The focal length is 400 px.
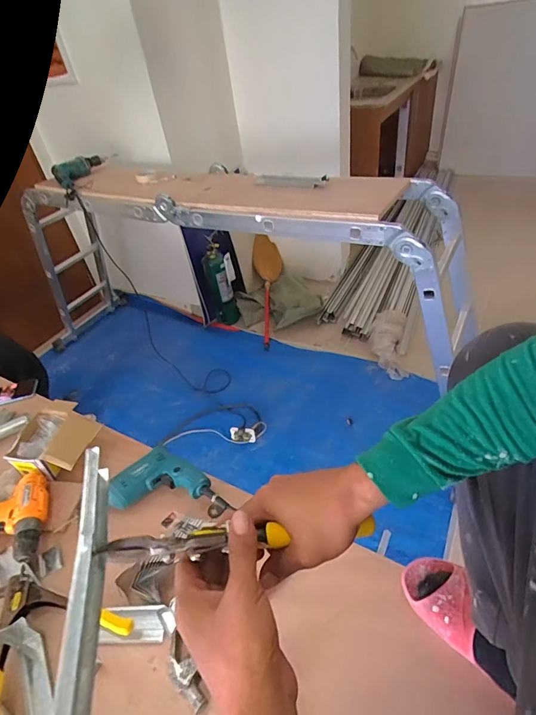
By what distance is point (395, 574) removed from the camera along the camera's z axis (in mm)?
676

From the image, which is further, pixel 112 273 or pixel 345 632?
pixel 112 273

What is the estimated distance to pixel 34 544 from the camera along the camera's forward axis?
2.541 ft

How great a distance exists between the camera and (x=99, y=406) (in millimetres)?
2106

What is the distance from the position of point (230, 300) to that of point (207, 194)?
94.5 centimetres

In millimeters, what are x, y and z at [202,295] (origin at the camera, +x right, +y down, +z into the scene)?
(-396, -377, 2447)

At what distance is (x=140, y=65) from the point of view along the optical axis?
1.66 m

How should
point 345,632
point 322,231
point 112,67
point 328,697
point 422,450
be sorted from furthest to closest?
point 112,67, point 322,231, point 345,632, point 328,697, point 422,450

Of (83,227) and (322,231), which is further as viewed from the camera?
(83,227)

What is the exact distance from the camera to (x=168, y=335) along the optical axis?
7.576 ft

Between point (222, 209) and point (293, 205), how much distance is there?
0.26 meters

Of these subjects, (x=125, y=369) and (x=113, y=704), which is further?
(x=125, y=369)

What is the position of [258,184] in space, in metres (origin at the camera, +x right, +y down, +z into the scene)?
(-0.033, -0.627, 1.462)

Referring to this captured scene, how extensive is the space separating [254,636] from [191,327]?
2291mm

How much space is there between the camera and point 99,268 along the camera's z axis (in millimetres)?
2681

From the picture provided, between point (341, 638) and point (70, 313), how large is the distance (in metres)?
2.46

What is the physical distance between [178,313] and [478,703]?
243.8 centimetres

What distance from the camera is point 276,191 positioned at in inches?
55.97

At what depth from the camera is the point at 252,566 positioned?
0.32 m

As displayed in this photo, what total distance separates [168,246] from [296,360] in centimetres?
94.9

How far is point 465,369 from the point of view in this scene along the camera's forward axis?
44.2 centimetres

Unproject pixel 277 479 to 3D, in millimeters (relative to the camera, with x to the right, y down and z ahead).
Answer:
(9, 117, 389)

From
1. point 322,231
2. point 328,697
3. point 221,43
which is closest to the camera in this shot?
point 328,697
